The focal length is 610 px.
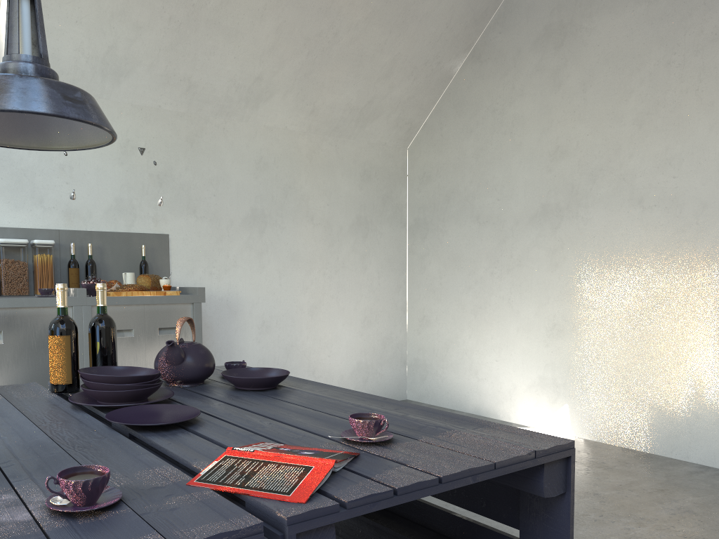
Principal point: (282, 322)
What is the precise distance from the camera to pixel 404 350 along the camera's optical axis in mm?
5821

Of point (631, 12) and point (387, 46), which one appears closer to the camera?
point (631, 12)

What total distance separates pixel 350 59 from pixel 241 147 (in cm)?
106

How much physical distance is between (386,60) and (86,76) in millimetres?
2300

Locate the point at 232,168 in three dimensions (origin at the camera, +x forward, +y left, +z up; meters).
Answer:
(4.70, 0.38, 1.17)

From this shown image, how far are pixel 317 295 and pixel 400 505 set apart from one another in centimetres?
349

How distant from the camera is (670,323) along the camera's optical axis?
390 centimetres

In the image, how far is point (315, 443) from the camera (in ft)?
4.43

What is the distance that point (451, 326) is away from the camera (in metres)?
5.39

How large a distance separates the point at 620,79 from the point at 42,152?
383 cm

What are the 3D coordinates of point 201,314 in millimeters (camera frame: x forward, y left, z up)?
(3987, 535, 51)

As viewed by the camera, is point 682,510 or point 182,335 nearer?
point 682,510

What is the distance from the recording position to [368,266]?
18.1 feet

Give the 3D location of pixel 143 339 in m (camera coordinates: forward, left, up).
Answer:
(3.80, 0.87, -0.11)

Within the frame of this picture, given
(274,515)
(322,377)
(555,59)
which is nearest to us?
(274,515)

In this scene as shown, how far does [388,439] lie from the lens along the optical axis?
4.35 feet

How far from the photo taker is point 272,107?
15.5ft

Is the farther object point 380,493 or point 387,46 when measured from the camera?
point 387,46

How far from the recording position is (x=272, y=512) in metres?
0.96

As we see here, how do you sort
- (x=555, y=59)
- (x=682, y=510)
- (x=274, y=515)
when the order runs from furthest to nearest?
(x=555, y=59) → (x=682, y=510) → (x=274, y=515)

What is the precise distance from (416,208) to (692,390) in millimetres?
2699

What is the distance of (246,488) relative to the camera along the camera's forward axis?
1040mm

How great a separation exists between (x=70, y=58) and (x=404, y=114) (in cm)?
284
